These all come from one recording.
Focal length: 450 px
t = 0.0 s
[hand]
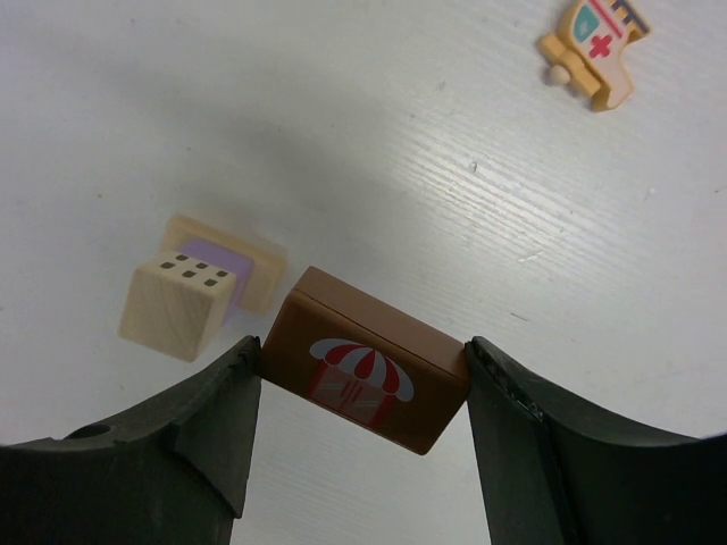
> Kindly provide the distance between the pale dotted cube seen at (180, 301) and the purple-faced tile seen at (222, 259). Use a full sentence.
The purple-faced tile seen at (222, 259) lies at a distance from the pale dotted cube seen at (180, 301) of about 40 mm.
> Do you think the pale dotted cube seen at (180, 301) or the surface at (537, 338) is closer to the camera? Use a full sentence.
Of the pale dotted cube seen at (180, 301) and the surface at (537, 338), the shallower in depth is the pale dotted cube seen at (180, 301).
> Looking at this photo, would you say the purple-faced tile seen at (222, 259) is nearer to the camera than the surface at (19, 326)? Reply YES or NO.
YES
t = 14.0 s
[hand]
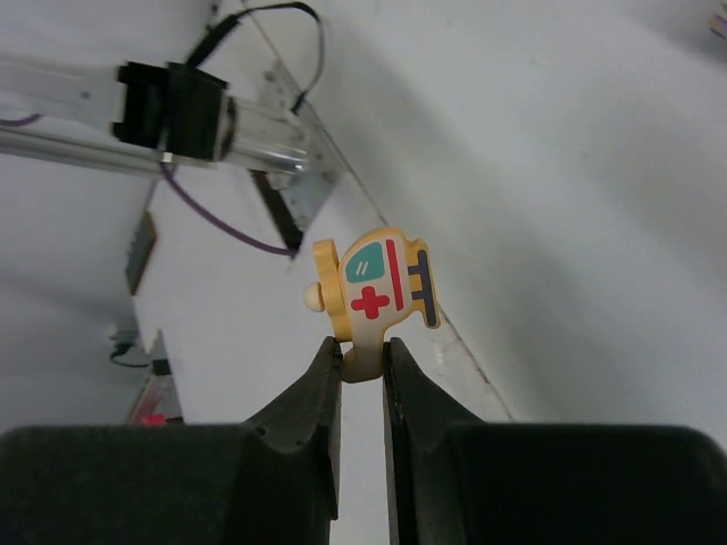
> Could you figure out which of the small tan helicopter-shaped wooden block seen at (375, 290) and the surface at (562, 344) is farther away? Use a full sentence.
For the small tan helicopter-shaped wooden block seen at (375, 290) versus the surface at (562, 344), the deeper object is the surface at (562, 344).
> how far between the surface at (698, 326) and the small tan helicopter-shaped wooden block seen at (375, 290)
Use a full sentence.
The straight-line distance between the surface at (698, 326) and the small tan helicopter-shaped wooden block seen at (375, 290) is 184 mm.
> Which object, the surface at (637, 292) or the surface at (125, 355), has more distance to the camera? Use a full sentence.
Comparing how far the surface at (637, 292) and the surface at (125, 355) are from the camera, the farther is the surface at (125, 355).
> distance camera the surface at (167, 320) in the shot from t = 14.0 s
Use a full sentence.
Relative to the camera, the surface at (167, 320) in the shot from t = 14.0 s sits at a depth of 753 mm.
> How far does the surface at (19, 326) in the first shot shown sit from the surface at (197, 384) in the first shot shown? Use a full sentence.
A straight line from the surface at (197, 384) in the first shot shown to the surface at (19, 326) in the first shot shown would be 207 mm long.
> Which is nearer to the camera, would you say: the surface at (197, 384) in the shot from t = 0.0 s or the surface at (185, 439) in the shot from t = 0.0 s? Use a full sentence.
Between the surface at (197, 384) in the shot from t = 0.0 s and the surface at (185, 439) in the shot from t = 0.0 s, the one that comes first in depth is the surface at (185, 439) in the shot from t = 0.0 s.
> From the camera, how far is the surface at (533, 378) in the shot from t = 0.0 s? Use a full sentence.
Along the camera's viewing axis, the surface at (533, 378) in the shot from t = 0.0 s is 104 mm out.
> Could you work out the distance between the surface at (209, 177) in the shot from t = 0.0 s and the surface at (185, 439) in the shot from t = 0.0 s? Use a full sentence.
The estimated distance from the surface at (185, 439) in the shot from t = 0.0 s to the surface at (209, 177) in the shot from t = 0.0 s is 166 mm.
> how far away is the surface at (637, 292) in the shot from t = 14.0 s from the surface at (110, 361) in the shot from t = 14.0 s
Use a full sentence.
Measured point to point, the surface at (110, 361) in the shot from t = 14.0 s and the surface at (637, 292) in the shot from t = 14.0 s are 1327 mm apart.
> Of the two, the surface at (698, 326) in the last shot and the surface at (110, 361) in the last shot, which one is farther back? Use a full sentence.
Between the surface at (698, 326) in the last shot and the surface at (110, 361) in the last shot, the more distant from the lens is the surface at (110, 361) in the last shot.
